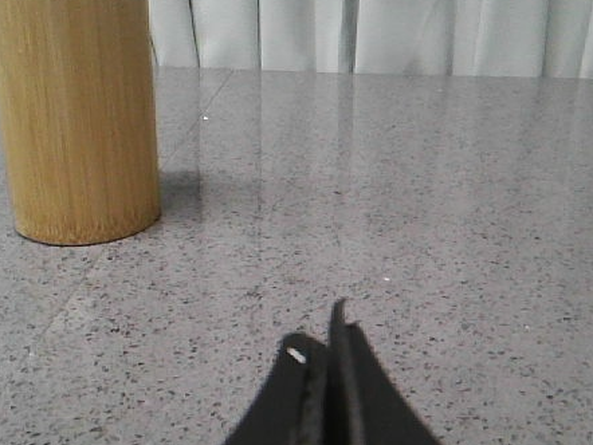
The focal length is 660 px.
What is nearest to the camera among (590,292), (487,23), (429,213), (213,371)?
(213,371)

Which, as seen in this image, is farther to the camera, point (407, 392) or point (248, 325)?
point (248, 325)

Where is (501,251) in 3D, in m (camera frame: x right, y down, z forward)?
(0.111, 0.016, 0.358)

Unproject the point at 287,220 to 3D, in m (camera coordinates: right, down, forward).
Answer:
(-0.005, -0.001, 0.391)

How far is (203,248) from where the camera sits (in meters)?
0.358

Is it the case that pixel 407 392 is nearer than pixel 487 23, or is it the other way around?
pixel 407 392

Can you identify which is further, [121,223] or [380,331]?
[121,223]

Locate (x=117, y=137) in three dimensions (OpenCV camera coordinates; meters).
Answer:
(-0.092, -0.044, 0.342)

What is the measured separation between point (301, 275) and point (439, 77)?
487 millimetres

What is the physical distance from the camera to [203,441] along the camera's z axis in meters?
0.230

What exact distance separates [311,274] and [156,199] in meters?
0.109

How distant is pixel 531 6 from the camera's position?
706 millimetres

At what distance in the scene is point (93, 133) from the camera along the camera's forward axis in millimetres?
334

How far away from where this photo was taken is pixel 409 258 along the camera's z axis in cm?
35.1

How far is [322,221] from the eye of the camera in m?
0.390

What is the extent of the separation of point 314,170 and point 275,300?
17.6cm

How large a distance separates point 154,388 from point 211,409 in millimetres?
26

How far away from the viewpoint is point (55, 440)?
23.1 cm

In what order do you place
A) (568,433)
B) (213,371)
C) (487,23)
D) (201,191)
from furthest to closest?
(487,23), (201,191), (213,371), (568,433)

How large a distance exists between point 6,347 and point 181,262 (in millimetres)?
94

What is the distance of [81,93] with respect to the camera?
1.061ft

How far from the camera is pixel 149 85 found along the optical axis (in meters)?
0.354

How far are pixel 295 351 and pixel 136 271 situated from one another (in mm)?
243
